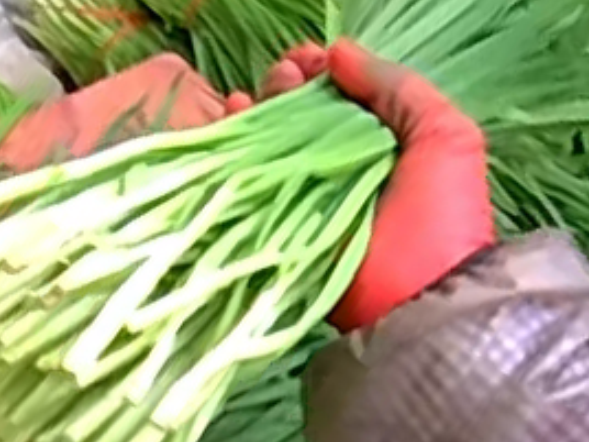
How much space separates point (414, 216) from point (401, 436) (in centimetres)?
8.2

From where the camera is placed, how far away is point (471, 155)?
18.48 inches

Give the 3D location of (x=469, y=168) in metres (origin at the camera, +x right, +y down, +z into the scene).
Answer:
(0.064, -0.019, 0.468)

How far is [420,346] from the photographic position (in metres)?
0.429

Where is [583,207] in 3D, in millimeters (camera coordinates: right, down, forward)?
(220, -10, 976)

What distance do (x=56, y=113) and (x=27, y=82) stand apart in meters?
0.534

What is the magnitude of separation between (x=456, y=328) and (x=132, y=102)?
420 millimetres

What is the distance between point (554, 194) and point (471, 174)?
1.699 feet

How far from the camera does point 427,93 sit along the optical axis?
0.478 m

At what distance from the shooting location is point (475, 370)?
42.5cm

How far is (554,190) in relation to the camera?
968 millimetres

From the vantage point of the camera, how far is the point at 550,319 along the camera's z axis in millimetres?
438

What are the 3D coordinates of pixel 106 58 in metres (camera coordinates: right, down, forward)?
(-0.173, -0.150, 1.154)

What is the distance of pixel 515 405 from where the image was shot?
0.413m

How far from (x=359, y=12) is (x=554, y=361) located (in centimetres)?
19.6

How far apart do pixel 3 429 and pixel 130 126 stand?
0.462 metres

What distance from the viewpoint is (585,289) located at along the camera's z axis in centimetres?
44.0

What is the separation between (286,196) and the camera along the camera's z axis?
39.5 centimetres
